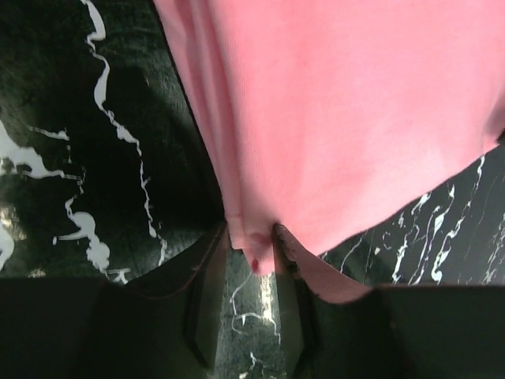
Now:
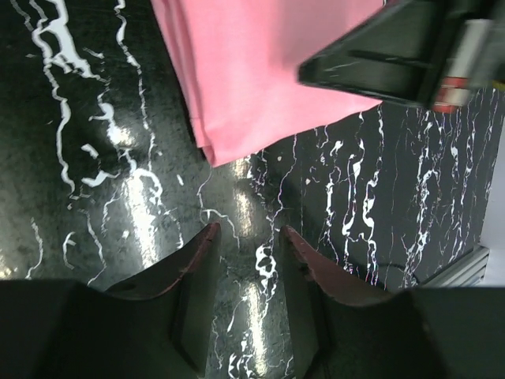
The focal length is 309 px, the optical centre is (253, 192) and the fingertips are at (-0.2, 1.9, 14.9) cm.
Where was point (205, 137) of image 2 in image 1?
[245, 238]
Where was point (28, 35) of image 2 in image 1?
out of view
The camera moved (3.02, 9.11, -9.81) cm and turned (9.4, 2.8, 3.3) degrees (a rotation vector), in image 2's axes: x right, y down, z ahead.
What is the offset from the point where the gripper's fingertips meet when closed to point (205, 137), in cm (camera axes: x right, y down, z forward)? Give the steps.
Match in image 1: (245, 238)
Lens distortion: small
Corrected for the turn = (245, 238) rotated by (-9.4, -2.8, -3.3) degrees = (233, 293)
Parallax in y = 293 - 137 = 156 px
Pixels from centre = 293 - 192 = 101 px
Depth = (focal length * move down - pixels from centre * move ahead) / parallax = (309 * 9.11 - 101 * (-9.81)) / 156 = (2814.99 - (-990.81)) / 156 = 3805.8 / 156 = 24.4 cm
Right of the camera = (x - centre x) * depth / focal length = (205 - 253) * 24.4 / 309 = -3.8 cm
Down from the camera = (y - centre y) * depth / focal length = (137 - 192) * 24.4 / 309 = -4.3 cm
Offset = (right, down, depth) - fingertips = (-3.8, -4.3, 24.4) - (-0.2, 1.9, 14.9) = (-3.6, -6.2, 9.5) cm
If I closed now, would that point be between the fingertips? no
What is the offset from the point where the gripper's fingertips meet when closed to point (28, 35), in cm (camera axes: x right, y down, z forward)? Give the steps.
Match in image 1: out of view, so can't triangulate
Depth ~ 17.8 cm
Right of the camera = (x - centre x) * depth / focal length = (28 - 253) * 17.8 / 309 = -13.0 cm
Down from the camera = (y - centre y) * depth / focal length = (35 - 192) * 17.8 / 309 = -9.0 cm
Offset = (right, down, depth) - fingertips = (-13.0, -9.0, 17.8) - (-0.2, 1.9, 14.9) = (-12.8, -10.9, 2.9) cm
If I closed now, would that point be between the fingertips? no
